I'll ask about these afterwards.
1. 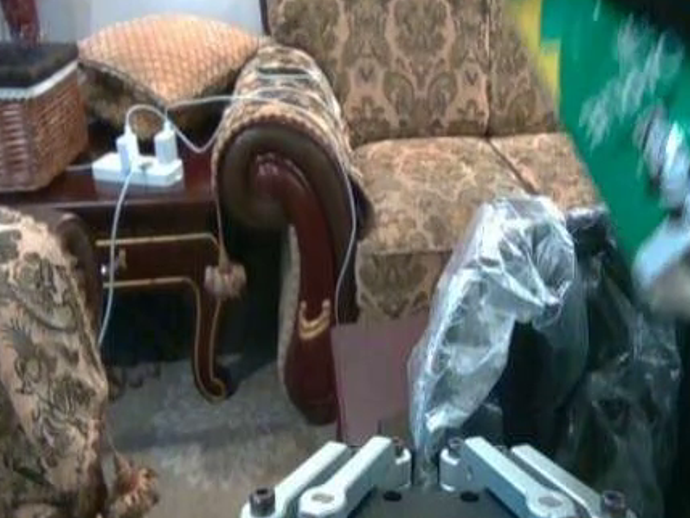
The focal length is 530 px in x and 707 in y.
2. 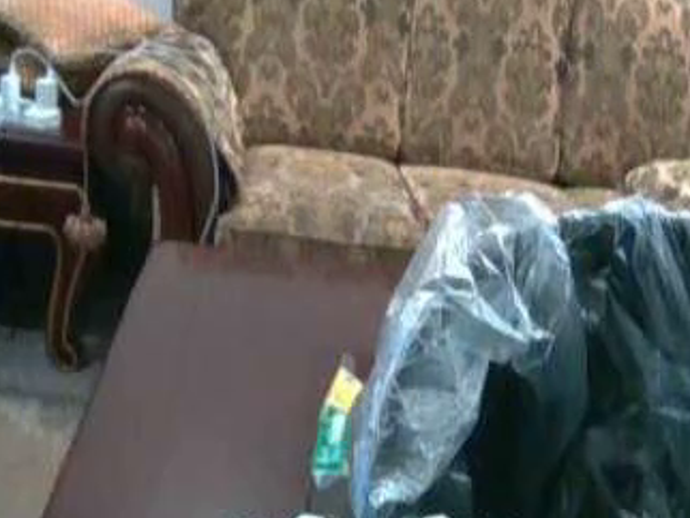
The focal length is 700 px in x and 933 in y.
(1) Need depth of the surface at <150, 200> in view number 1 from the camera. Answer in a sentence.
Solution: The range from the camera to the surface at <150, 200> in view number 1 is 4.3 feet.
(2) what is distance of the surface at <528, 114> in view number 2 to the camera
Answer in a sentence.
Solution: The surface at <528, 114> in view number 2 is at a depth of 7.6 feet.
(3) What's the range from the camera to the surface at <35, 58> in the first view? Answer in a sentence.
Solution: Looking through the camera, the surface at <35, 58> in the first view is about 4.6 feet away.
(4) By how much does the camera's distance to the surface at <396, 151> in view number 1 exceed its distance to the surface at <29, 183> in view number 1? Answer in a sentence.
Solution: The range offset of the surface at <396, 151> in view number 1 beyond the surface at <29, 183> in view number 1 is 1.3 feet.
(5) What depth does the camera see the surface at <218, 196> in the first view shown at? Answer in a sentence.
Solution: Looking through the camera, the surface at <218, 196> in the first view shown is about 4.1 feet away.
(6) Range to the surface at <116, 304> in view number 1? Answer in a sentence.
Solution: The surface at <116, 304> in view number 1 lies at roughly 4.7 feet from the camera.
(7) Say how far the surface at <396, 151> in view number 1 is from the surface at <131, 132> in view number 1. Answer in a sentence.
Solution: The segment joining the surface at <396, 151> in view number 1 and the surface at <131, 132> in view number 1 has a length of 2.6 feet.
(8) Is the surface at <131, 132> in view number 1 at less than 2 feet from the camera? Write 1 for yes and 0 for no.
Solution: 0
